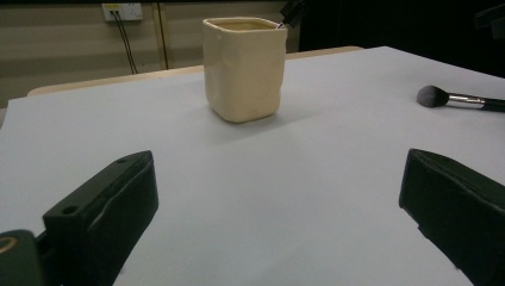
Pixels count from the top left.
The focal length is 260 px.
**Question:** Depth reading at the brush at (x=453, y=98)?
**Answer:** 381 millimeters, roughly.

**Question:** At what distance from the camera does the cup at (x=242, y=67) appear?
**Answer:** Roughly 276 millimeters from the viewpoint.

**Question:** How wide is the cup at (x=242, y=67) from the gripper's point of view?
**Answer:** It's about 96 millimeters across.

